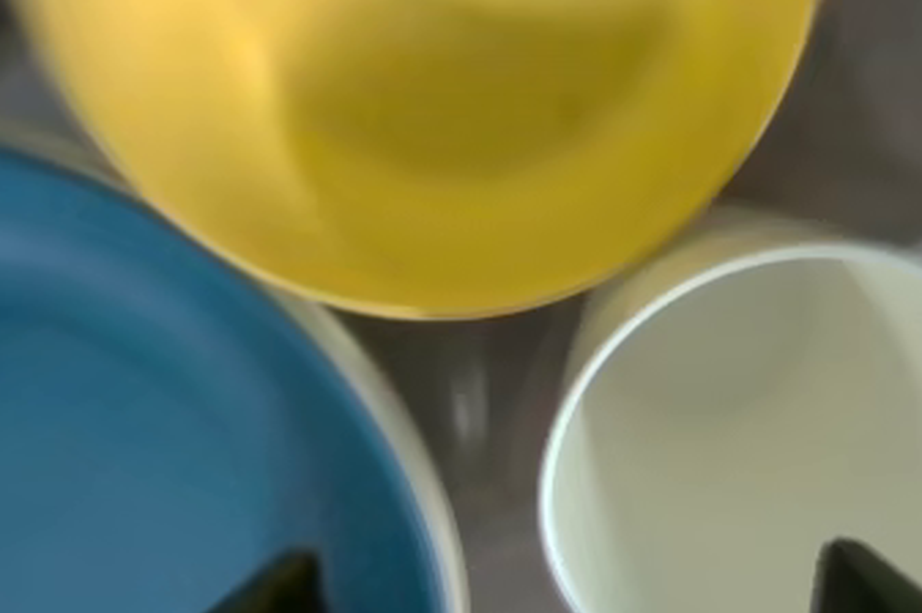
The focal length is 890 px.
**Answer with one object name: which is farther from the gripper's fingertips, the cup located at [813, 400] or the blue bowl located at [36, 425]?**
the blue bowl

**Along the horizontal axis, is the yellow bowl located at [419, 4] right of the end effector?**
no

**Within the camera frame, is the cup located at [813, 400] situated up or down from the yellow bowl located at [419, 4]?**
down

